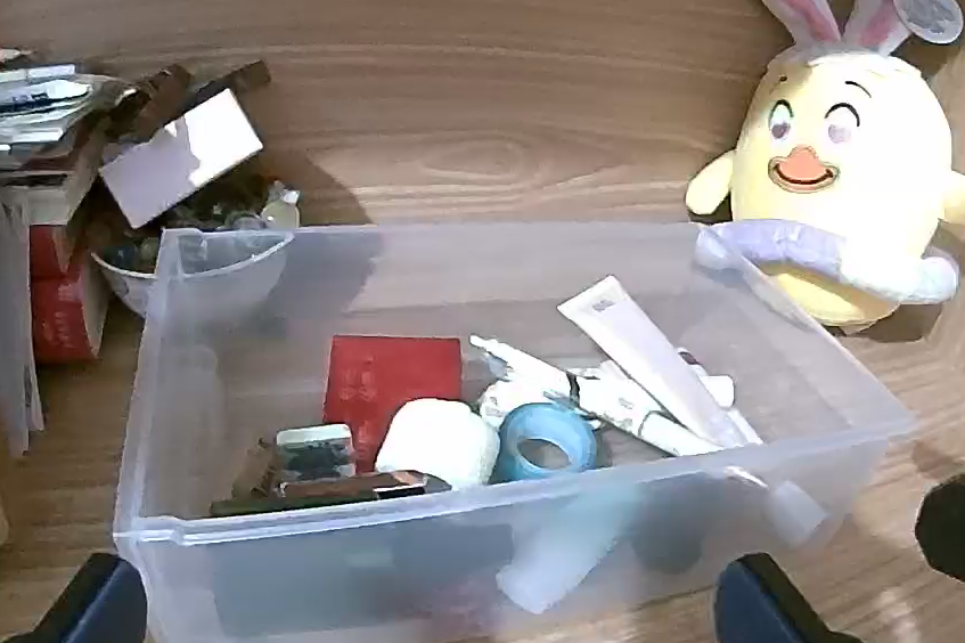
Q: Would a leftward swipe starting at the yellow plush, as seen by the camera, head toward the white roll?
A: Yes.
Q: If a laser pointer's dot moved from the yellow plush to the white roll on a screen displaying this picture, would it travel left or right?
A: Left.
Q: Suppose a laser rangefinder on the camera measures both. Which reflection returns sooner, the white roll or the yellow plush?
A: The white roll.
